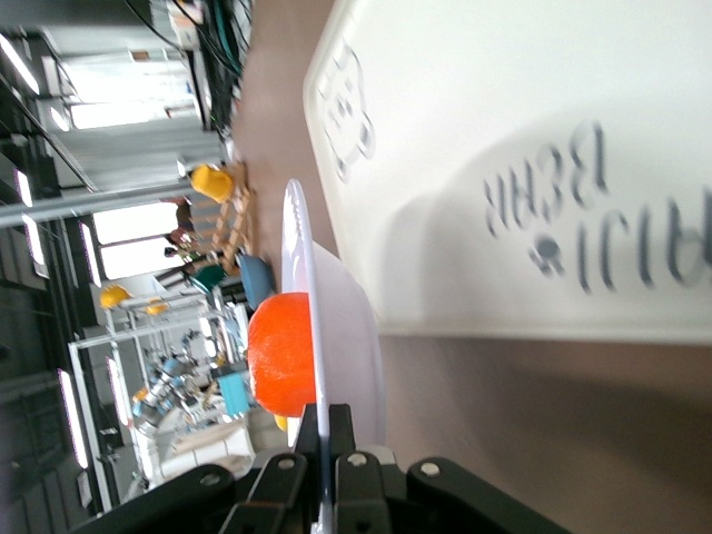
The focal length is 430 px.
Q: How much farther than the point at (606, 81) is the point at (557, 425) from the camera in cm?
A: 6.8 centimeters farther.
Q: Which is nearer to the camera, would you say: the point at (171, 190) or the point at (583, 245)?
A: Going with the point at (583, 245).
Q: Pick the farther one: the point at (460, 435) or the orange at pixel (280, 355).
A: The more distant is the point at (460, 435).
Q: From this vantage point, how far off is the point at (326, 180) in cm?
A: The camera is 47.2 centimeters from the point at (326, 180).
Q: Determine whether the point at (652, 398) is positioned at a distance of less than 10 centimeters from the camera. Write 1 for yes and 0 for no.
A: 0
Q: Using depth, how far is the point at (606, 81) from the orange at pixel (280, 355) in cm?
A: 17.7 centimeters
